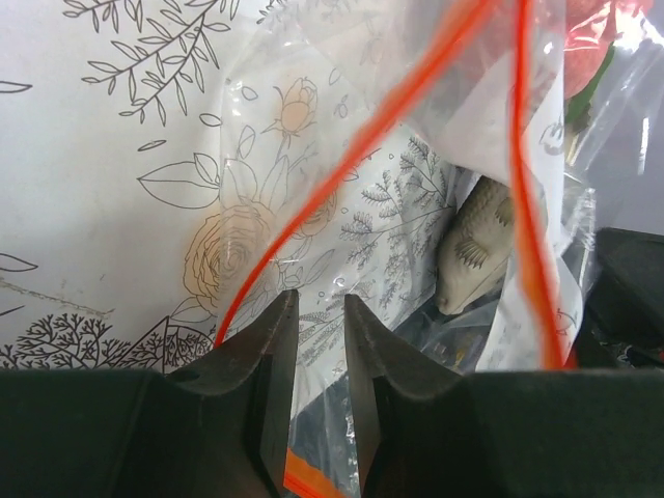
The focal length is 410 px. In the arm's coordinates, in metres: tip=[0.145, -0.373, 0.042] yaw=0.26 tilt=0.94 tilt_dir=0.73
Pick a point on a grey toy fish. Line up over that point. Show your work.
Grey toy fish: pixel (475, 248)
Where the gripper would land: (277, 281)
Offset right in the picture ≈ 0.134 m
Offset up in the picture ≈ -0.029 m (measured parallel to the ground, though from here the point appears above the landing spot)
Picture right, in the arm's axes = (cos(yaw), sin(yaw)) = (cos(0.26), sin(0.26)) = (0.966, 0.257)
Picture up, in the arm's axes = (-sin(yaw), cos(yaw)) = (-0.257, 0.966)
Move = offset right × picture right + offset up × picture up = 0.134 × (0.966, 0.257) + (-0.029) × (-0.257, 0.966) = (0.137, 0.006) m
Target = tip + move = (0.145, -0.373) + (0.137, 0.006) = (0.282, -0.367) m
Distance to move = √(0.137² + 0.006²) = 0.137 m
Lined up before the move (within 0.02 m)? 0.137 ≥ 0.02, so no
